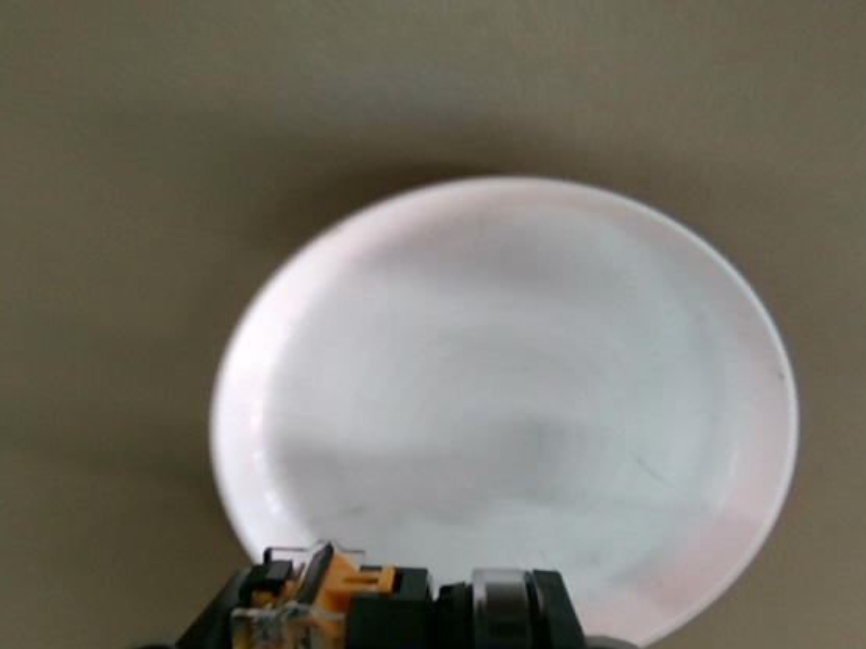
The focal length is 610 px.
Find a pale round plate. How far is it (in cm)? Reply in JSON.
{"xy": [502, 371], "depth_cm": 19.5}
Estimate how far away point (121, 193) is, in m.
0.179
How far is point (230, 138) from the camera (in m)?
0.172
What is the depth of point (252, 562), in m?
0.234
